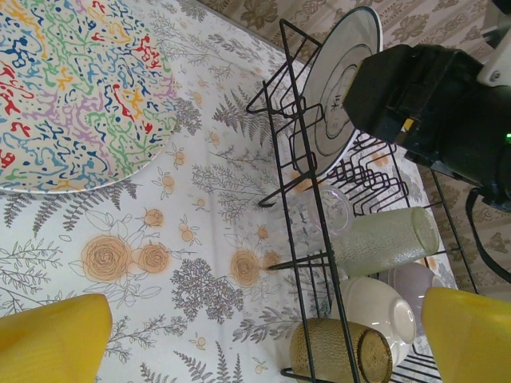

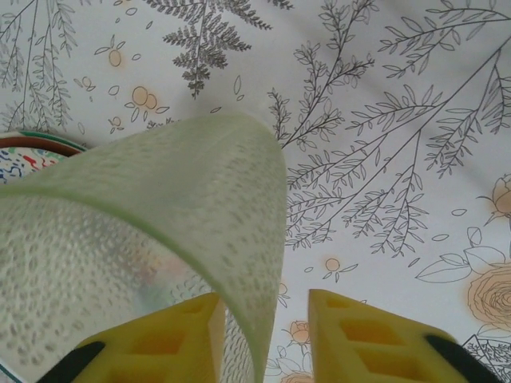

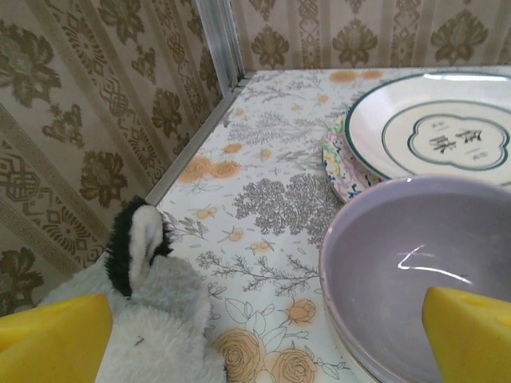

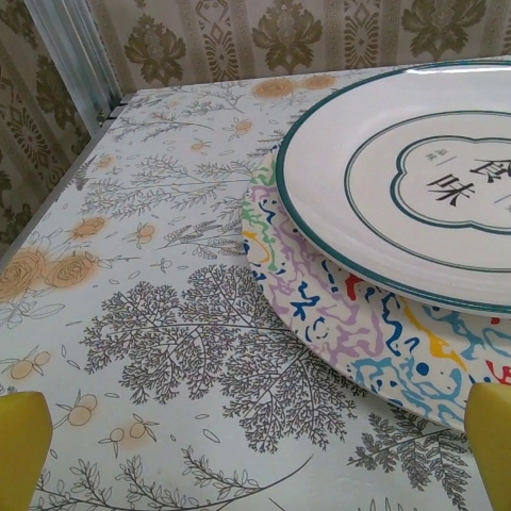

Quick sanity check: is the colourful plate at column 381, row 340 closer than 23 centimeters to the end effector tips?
yes
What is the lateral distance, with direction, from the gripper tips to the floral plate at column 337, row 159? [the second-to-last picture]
right by 7.5 centimeters
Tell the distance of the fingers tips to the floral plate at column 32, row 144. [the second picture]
18.3 centimeters
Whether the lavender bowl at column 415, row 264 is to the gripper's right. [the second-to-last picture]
yes
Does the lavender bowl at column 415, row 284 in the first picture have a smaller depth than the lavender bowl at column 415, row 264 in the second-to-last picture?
no
